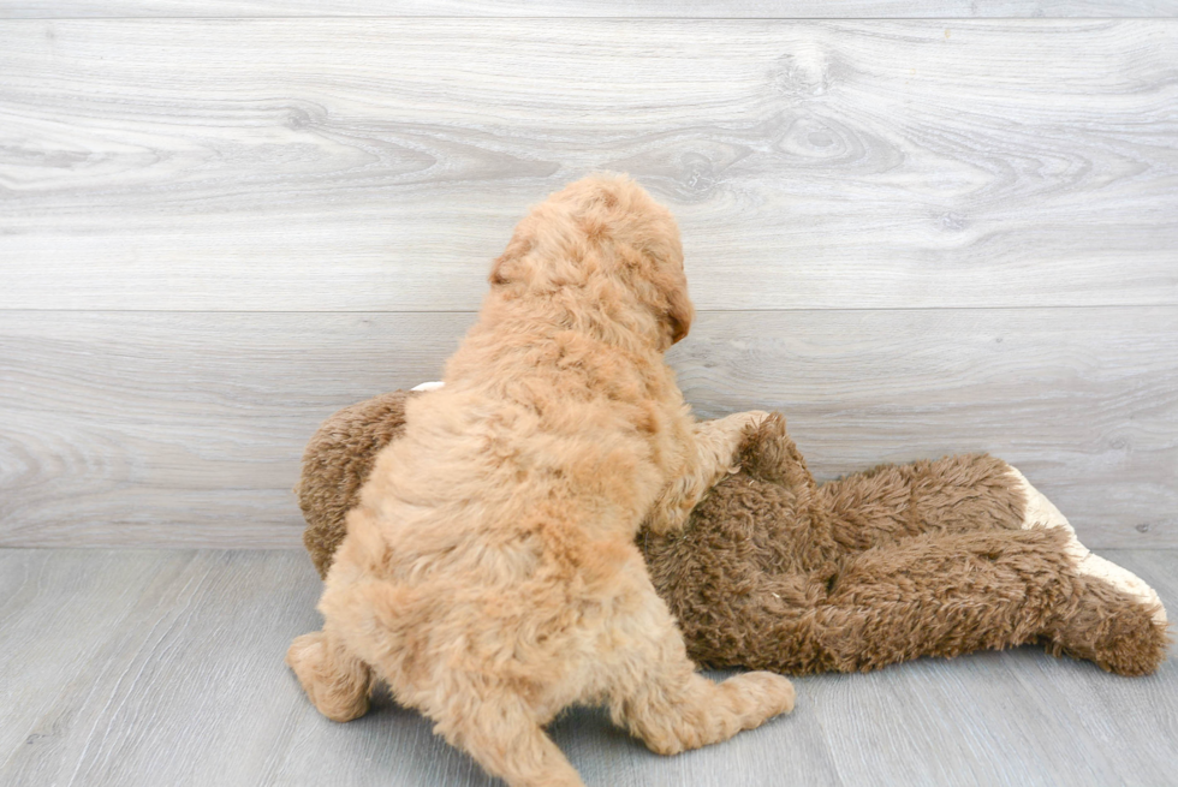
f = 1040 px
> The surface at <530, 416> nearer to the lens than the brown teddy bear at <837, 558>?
yes
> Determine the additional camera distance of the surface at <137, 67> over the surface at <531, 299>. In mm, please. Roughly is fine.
110 millimeters
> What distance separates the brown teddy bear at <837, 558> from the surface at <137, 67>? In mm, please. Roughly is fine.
546 millimeters
